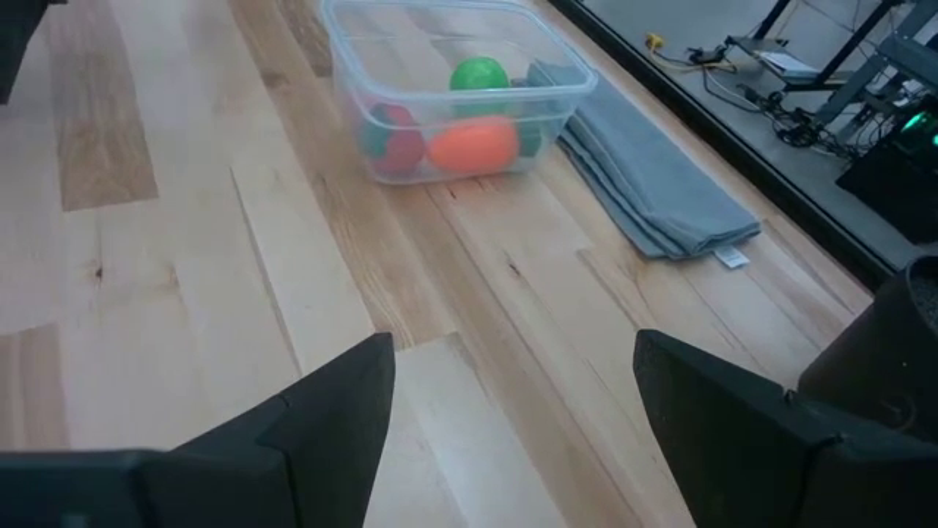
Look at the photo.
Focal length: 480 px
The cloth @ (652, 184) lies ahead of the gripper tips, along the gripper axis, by 303 mm.
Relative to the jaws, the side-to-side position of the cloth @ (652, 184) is 141 mm right.
